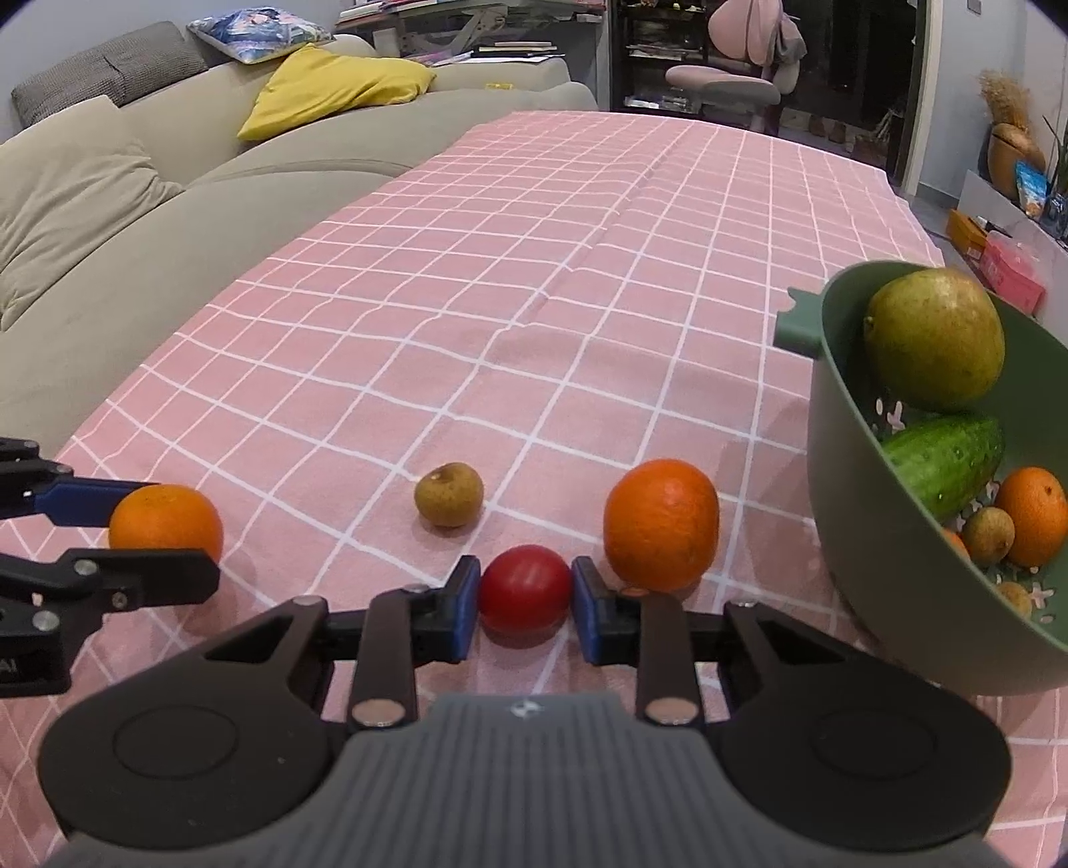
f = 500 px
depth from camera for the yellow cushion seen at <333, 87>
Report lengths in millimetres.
931 mm

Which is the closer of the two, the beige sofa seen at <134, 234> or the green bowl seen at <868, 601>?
The green bowl

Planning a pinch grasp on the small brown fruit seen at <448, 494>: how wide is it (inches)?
1.1 in

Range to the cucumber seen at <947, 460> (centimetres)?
12.4 cm

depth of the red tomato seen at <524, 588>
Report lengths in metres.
0.126 m

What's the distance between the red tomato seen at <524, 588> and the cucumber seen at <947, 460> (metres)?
0.146 m

